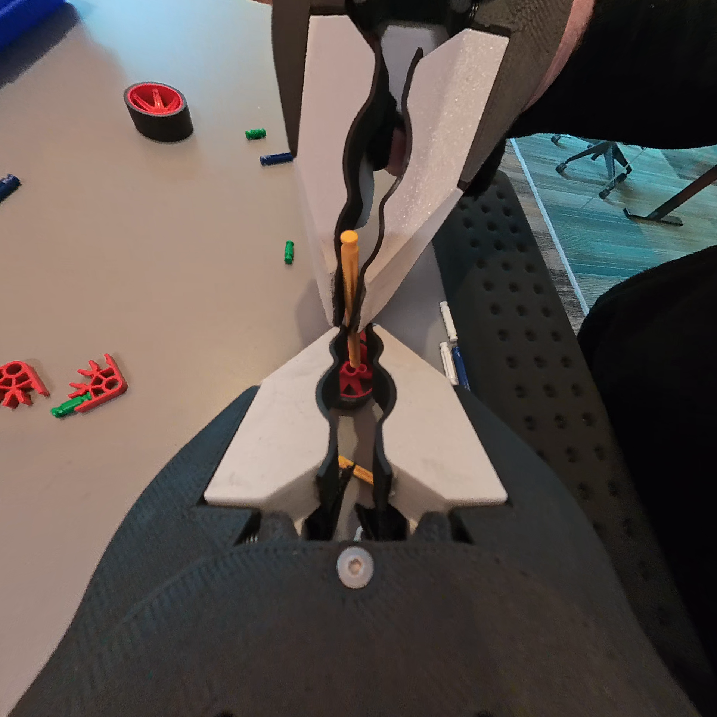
Query: Between the yellow rod located at (349, 279) and the spot at (130, 17), which is nearer the lens?
Result: The yellow rod located at (349, 279).
Query: Between the spot at (340, 243) and the spot at (658, 20), which is nearer the lens?
Result: The spot at (340, 243).
Query: Between the spot at (275, 120) and the spot at (521, 430), which is nearer the lens?
Result: The spot at (521, 430).
Query: Between the spot at (262, 466) and the spot at (42, 264), which is nearer the lens?
Result: The spot at (262, 466).
